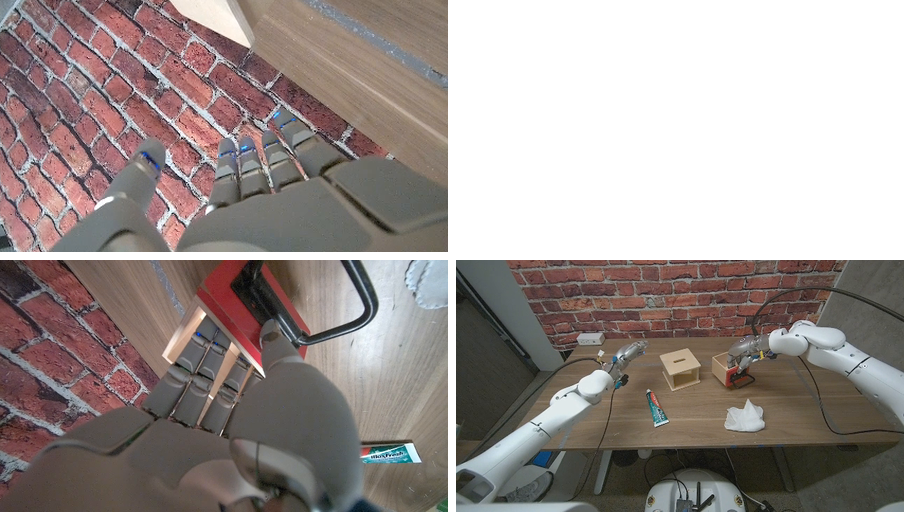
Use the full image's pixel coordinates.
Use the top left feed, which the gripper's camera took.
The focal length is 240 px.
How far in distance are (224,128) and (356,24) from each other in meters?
0.349

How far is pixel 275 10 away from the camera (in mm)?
378

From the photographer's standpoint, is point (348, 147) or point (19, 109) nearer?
point (348, 147)

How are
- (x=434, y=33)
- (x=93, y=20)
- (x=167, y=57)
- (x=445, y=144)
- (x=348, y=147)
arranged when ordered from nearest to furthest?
(x=434, y=33) < (x=445, y=144) < (x=348, y=147) < (x=167, y=57) < (x=93, y=20)

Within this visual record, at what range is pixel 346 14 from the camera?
0.281m

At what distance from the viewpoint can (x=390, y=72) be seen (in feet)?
0.998

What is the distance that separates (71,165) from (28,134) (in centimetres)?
20.5

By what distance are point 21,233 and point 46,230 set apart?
9.0 centimetres

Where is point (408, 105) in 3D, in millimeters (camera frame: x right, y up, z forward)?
(250, 25, 329)

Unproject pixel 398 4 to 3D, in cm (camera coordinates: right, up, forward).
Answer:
(16.1, 10.2, 22.7)

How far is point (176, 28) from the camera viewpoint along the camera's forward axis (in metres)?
0.663

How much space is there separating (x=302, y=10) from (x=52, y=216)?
768mm

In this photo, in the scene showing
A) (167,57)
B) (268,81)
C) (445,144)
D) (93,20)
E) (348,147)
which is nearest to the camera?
(445,144)

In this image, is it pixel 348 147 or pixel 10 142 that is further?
pixel 10 142

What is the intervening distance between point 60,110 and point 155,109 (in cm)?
32.8

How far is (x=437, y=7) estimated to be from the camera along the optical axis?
0.204m

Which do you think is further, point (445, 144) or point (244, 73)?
point (244, 73)

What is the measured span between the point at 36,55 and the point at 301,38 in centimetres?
84.6

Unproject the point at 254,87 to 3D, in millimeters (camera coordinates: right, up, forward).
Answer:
(74, 86, 581)

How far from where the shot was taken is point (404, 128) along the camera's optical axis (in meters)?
0.381

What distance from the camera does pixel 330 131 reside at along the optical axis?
1.712 ft

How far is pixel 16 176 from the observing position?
0.694 meters

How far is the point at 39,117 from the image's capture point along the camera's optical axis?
0.725m
